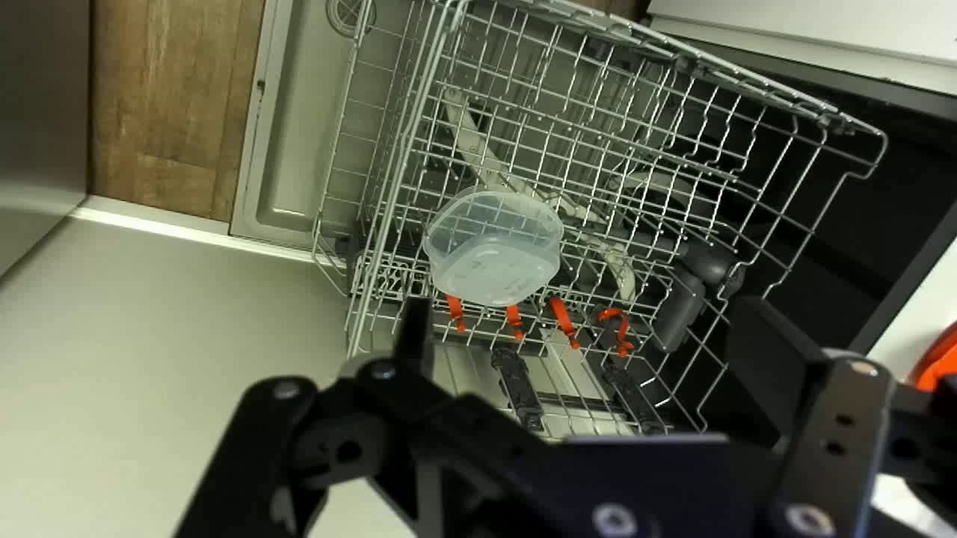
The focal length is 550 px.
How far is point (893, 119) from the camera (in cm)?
64.3
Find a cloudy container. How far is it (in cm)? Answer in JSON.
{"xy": [492, 246], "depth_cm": 62.5}
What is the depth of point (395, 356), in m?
0.12
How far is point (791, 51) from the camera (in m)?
0.77
